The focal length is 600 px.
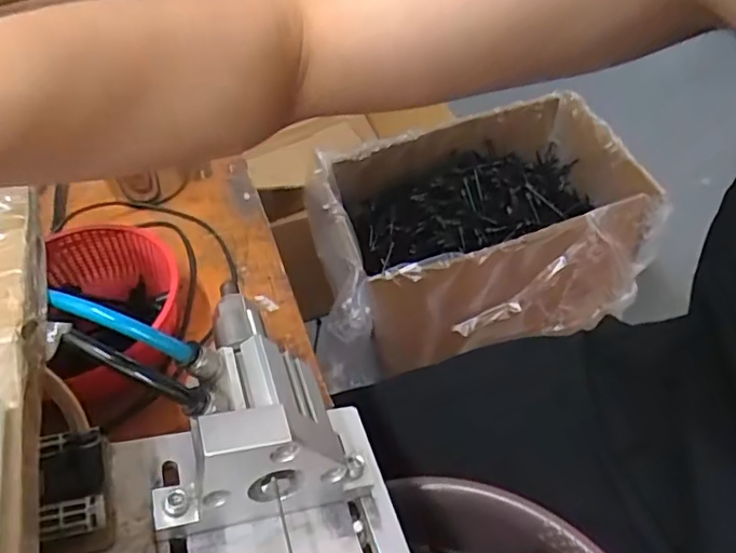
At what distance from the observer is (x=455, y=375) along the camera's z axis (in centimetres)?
57.0

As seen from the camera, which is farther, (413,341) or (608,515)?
(413,341)

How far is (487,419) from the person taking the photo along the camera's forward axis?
543mm

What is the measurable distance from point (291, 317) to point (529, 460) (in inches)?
9.99

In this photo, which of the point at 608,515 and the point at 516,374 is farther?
the point at 516,374

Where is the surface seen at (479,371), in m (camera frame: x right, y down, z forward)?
(0.105, 0.089, 0.566)

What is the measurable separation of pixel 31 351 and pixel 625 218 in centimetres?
82.5

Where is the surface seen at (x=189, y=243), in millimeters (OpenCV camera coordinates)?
(-142, -26, 481)

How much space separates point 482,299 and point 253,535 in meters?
0.63

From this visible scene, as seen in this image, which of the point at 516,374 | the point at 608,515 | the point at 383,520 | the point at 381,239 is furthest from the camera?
the point at 381,239

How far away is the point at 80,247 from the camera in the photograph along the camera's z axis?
1.538ft

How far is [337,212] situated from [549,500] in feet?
1.69

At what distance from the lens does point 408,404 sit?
0.56 m

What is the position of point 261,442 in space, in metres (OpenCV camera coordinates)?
(-0.045, 0.071, 0.258)

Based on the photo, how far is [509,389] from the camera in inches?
21.59

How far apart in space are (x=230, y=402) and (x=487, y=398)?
32.7 cm

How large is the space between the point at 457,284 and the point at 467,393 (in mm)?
293

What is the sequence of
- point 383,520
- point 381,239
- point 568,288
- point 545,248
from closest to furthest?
1. point 383,520
2. point 545,248
3. point 568,288
4. point 381,239

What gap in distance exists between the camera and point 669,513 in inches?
15.33

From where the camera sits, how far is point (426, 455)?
0.54 m

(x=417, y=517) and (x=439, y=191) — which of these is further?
(x=439, y=191)

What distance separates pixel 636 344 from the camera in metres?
0.50

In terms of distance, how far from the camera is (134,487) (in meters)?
0.30
